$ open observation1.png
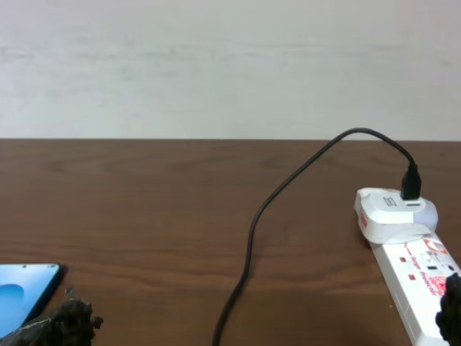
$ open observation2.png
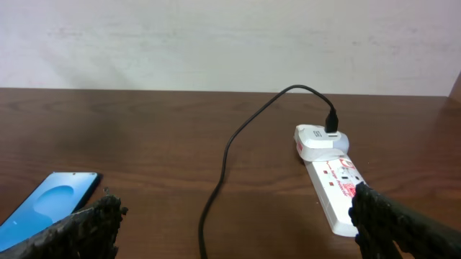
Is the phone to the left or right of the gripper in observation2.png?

left

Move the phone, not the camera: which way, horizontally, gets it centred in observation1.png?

right

